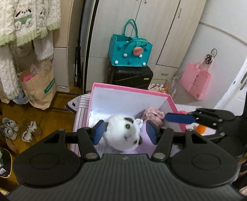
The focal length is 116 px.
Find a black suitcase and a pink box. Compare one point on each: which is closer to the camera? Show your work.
Black suitcase: at (131, 76), depth ≈ 86.0 cm
Pink box: at (131, 89), depth ≈ 27.4 cm
Compare the depths: 27.4 < 86.0
Closer to the camera: pink box
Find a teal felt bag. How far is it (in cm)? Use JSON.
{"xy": [129, 51], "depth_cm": 76.6}
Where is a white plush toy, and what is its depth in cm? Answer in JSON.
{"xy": [121, 133], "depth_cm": 18.7}
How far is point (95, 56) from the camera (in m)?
0.901
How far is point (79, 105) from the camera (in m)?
0.332
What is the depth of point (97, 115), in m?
0.313
